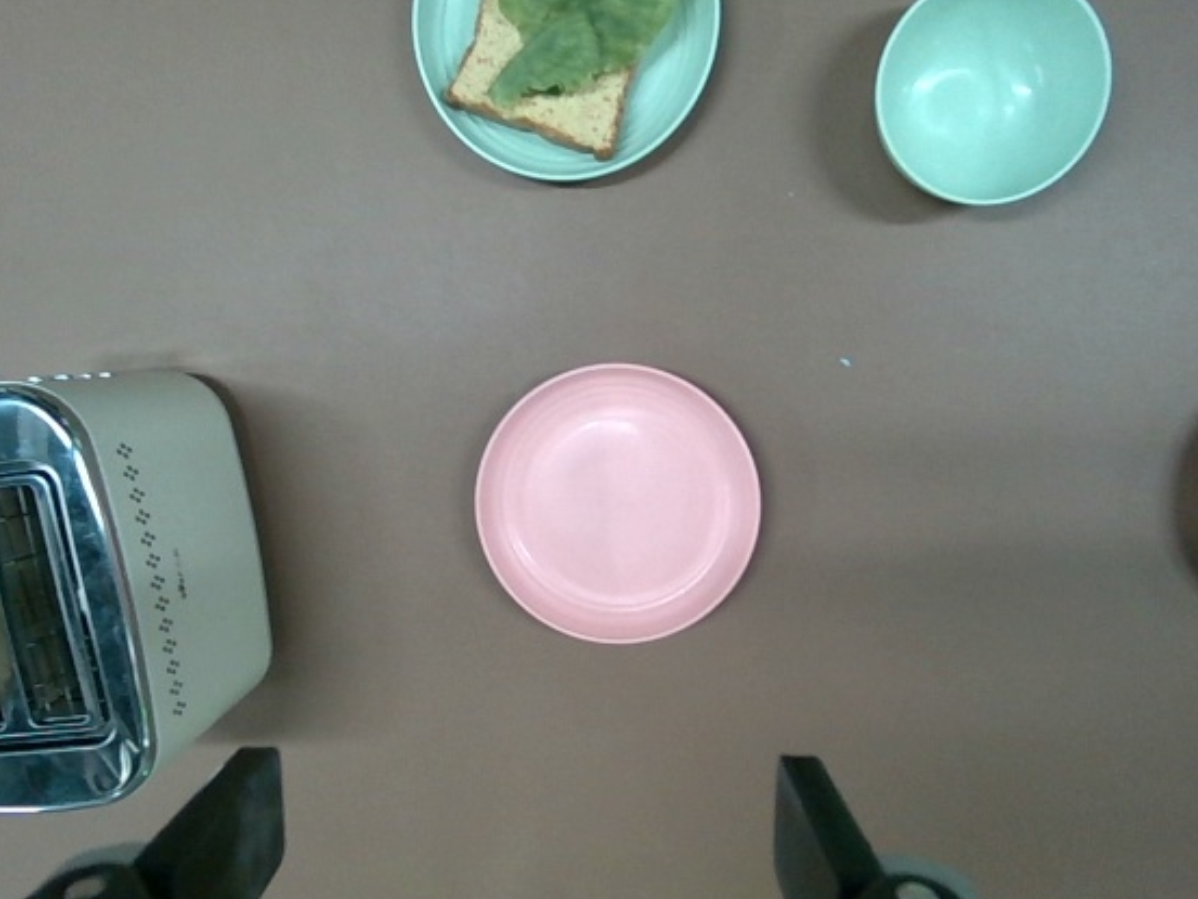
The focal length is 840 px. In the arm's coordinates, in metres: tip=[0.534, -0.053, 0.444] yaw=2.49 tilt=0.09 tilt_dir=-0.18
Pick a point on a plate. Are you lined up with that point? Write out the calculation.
Plate: pixel (616, 486)
Where the gripper would land: (618, 489)
Offset right in the image ≈ -0.001 m
Offset up in the image ≈ 0.003 m
Image right, in the arm's axes = (cos(yaw), sin(yaw)) = (cos(2.49), sin(2.49)) = (-0.795, 0.606)
Image up, in the arm's axes = (-sin(yaw), cos(yaw)) = (-0.606, -0.795)
Move = offset right · image right + offset up · image up = -0.001 · (-0.795, 0.606) + 0.003 · (-0.606, -0.795) = (-0.001, -0.003) m
New position = tip + move = (0.534, -0.053) + (-0.001, -0.003) = (0.533, -0.056) m
Distance to move = √((-0.001)² + (-0.003)²) = 0.003 m
Lined up (within 0.02 m)? 0.003 < 0.02, so yes
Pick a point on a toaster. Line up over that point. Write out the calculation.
Toaster: pixel (92, 494)
Where the gripper would land: (618, 489)
Offset right in the image ≈ -0.282 m
Offset up in the image ≈ 0.024 m
Image right, in the arm's axes = (cos(yaw), sin(yaw)) = (cos(2.49), sin(2.49)) = (-0.795, 0.606)
Image up, in the arm's axes = (-sin(yaw), cos(yaw)) = (-0.606, -0.795)
Move = offset right · image right + offset up · image up = -0.282 · (-0.795, 0.606) + 0.024 · (-0.606, -0.795) = (0.210, -0.190) m
New position = tip + move = (0.534, -0.053) + (0.210, -0.190) = (0.744, -0.243) m
Distance to move = √(0.210² + (-0.190)²) = 0.283 m
Lined up already (within 0.02 m)? 0.283 ≥ 0.02, so no
